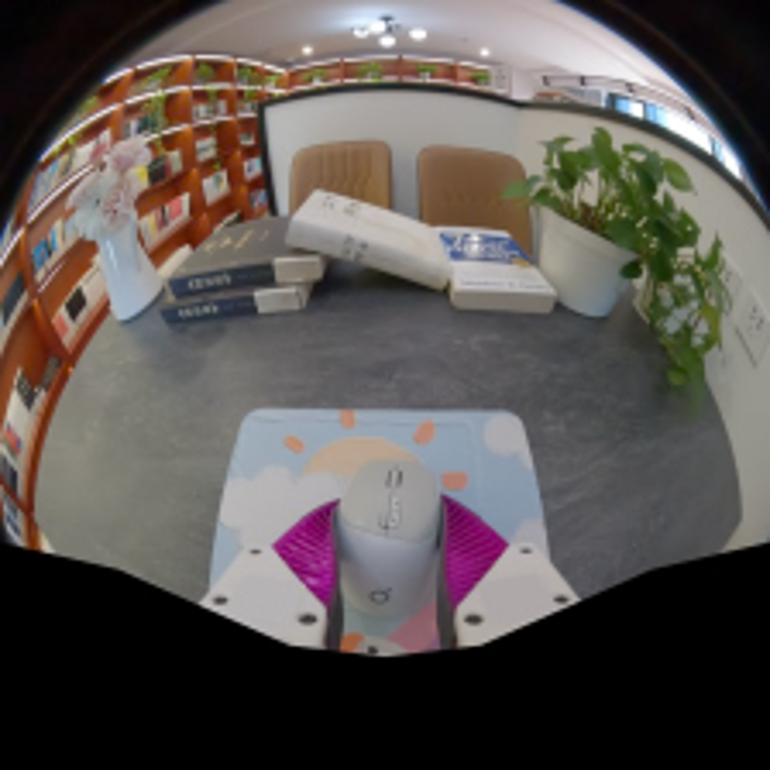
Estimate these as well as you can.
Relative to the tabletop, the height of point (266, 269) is 5 cm.
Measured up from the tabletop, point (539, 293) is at 3 cm.
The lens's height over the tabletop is 22 cm.
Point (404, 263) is 4 cm above the tabletop.
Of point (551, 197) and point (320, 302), point (320, 302) is lower.
